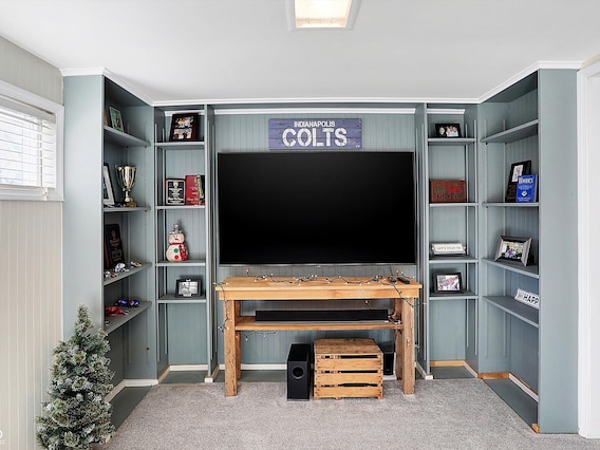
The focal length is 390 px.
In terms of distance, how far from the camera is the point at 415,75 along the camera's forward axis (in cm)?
278

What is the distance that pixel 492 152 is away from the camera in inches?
135

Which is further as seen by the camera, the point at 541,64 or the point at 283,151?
the point at 283,151

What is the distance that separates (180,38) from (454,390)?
3.21 m

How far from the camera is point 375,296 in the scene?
3119 mm

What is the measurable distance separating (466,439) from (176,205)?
2809 mm

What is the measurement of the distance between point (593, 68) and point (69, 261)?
11.8 ft

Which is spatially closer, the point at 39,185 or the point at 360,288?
the point at 39,185

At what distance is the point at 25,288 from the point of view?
7.58ft

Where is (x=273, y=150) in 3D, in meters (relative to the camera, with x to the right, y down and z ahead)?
(-0.24, -0.68, 3.62)

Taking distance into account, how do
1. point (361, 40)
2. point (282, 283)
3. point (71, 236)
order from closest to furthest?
point (361, 40) < point (71, 236) < point (282, 283)

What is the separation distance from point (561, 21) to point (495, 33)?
1.00ft

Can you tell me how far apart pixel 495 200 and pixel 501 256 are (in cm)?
51

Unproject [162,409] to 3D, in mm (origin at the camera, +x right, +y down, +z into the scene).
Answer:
(-1034, 1385, 2990)

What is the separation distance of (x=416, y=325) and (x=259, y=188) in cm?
190

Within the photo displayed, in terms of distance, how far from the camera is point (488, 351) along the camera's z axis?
3.41 m

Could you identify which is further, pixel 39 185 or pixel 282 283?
pixel 282 283

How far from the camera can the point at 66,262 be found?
8.70 feet

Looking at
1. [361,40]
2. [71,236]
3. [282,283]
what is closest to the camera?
[361,40]

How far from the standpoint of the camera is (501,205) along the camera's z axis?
3.00 m

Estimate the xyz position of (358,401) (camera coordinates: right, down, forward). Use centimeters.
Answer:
(45, 136, 302)

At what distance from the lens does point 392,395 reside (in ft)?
10.2

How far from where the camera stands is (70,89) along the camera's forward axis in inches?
106
